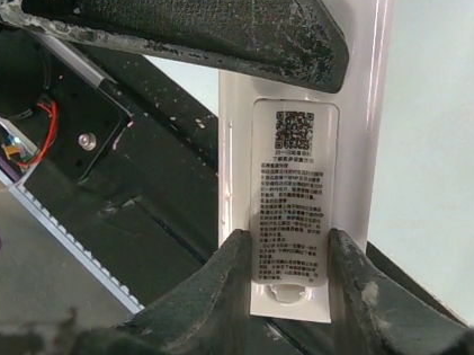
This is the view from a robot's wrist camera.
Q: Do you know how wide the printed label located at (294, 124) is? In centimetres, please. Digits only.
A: 2.3
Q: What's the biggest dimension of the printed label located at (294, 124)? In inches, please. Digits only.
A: 2.2
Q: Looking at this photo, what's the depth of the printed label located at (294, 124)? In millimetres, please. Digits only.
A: 140
